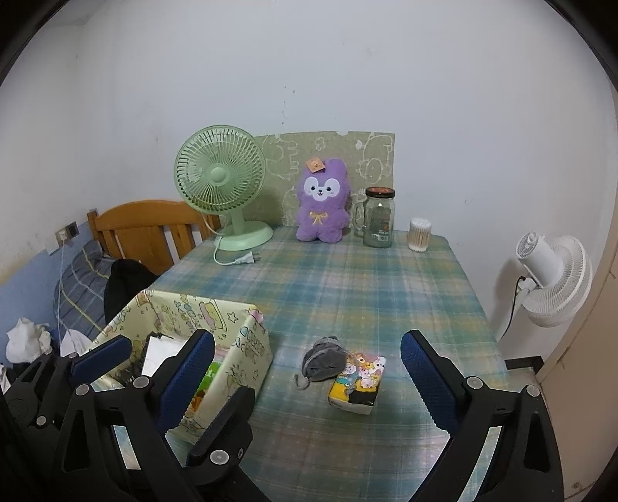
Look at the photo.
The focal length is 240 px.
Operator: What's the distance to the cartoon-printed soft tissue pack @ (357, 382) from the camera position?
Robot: Estimated at 24.5 cm.
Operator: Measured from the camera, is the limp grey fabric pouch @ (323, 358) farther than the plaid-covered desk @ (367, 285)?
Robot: no
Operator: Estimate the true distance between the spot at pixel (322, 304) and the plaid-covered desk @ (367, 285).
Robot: ~10.0 cm
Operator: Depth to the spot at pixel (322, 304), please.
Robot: Looks like 40.7 cm.
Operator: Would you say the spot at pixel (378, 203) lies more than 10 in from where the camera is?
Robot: yes
